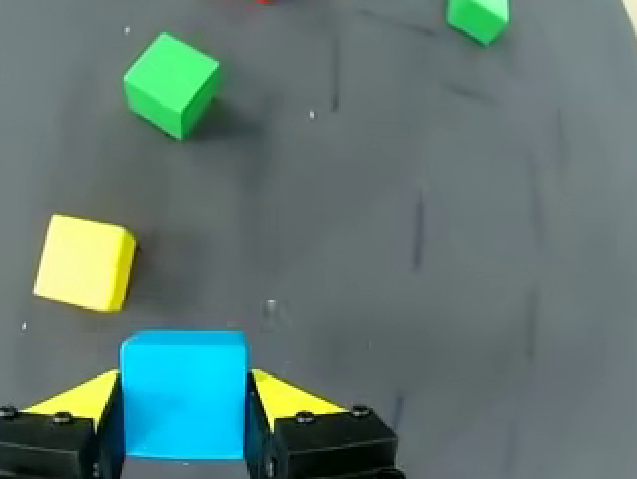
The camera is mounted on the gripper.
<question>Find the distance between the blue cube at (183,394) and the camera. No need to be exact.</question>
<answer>9 cm</answer>
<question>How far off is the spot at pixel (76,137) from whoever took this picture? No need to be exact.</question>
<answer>17 cm</answer>
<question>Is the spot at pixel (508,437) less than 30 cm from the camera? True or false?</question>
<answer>true</answer>
